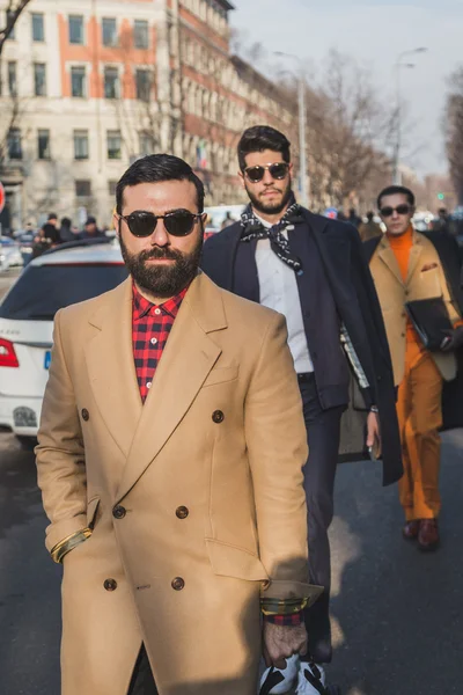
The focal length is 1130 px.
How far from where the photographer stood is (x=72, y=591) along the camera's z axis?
8.52 feet

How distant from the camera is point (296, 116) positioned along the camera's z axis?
6538cm

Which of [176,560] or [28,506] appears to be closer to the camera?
[176,560]

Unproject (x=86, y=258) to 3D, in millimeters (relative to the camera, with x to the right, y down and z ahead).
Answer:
(-1084, -661, 8430)

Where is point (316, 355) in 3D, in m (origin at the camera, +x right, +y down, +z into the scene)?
(0.31, 0.03, 4.17)

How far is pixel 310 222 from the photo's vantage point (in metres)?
4.31

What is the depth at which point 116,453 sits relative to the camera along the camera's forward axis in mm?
2555

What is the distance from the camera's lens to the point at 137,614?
2523 millimetres

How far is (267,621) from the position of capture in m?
2.60

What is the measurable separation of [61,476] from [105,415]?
240mm

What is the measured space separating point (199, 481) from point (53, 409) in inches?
17.7

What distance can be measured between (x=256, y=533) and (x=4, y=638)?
2.56 meters

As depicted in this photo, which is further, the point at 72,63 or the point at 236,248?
the point at 72,63

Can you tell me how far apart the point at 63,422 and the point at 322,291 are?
5.55 ft

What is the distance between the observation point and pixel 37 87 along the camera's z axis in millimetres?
71125

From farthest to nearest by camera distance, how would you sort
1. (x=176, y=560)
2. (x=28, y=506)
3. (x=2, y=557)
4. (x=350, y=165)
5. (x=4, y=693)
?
1. (x=350, y=165)
2. (x=28, y=506)
3. (x=2, y=557)
4. (x=4, y=693)
5. (x=176, y=560)

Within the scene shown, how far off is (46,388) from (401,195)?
3.92 meters

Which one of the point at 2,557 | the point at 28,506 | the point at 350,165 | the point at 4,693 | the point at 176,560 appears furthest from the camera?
the point at 350,165

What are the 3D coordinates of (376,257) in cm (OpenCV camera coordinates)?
(80, -49, 620)

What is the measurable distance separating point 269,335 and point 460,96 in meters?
79.0

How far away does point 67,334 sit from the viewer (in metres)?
2.74

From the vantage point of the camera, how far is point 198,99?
255 feet

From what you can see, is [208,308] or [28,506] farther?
[28,506]
